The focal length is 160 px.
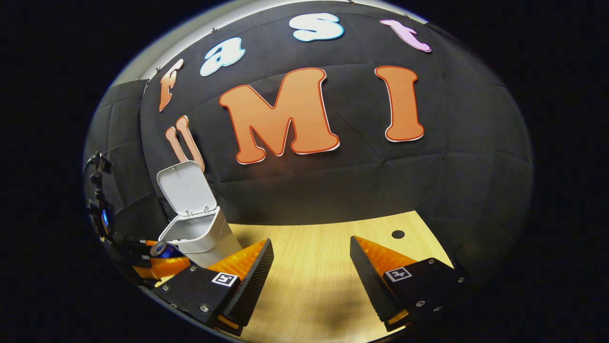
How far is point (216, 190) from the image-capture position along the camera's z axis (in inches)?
23.58

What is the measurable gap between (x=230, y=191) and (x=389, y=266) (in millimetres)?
632

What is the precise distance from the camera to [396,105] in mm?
352

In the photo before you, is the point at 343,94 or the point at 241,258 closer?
the point at 241,258

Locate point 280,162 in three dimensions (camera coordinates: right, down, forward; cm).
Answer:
(-8.1, -4.9, 49.2)

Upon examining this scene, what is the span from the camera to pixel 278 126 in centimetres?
43.1

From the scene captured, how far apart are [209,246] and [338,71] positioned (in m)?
0.624

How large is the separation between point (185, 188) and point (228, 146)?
0.743ft

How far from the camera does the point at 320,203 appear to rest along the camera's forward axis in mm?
553

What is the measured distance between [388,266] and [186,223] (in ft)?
1.899

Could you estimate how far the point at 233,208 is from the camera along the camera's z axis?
0.634 meters

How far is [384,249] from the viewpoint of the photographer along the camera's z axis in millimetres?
102

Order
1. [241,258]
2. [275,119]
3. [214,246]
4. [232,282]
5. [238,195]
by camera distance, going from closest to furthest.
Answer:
[232,282]
[241,258]
[214,246]
[275,119]
[238,195]

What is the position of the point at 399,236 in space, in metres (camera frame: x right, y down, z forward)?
(0.351, 0.258, 0.450)

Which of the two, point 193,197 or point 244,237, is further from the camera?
point 244,237

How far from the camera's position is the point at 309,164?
483 mm

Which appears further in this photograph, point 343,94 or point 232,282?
point 343,94

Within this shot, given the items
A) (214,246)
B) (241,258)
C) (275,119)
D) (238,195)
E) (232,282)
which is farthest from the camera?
(238,195)

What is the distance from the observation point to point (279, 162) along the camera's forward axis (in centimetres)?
49.3

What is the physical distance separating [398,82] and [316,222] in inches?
25.80

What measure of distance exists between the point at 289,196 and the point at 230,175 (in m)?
0.249

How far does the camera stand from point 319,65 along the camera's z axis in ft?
1.085

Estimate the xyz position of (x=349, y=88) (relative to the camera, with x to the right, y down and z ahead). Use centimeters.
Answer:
(12.6, -27.9, 35.5)
